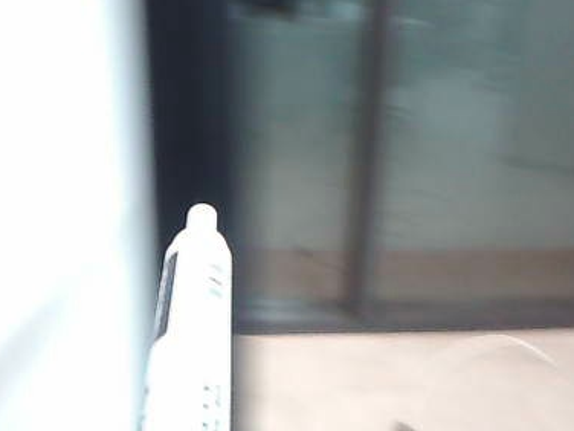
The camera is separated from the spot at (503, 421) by 1.9m.
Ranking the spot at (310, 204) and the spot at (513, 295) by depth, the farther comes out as the spot at (513, 295).
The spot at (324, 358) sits 2.1m from the camera.
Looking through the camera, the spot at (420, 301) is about 2.3m away.
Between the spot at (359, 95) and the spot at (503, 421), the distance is 1.0m.
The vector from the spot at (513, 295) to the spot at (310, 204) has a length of 0.8m.
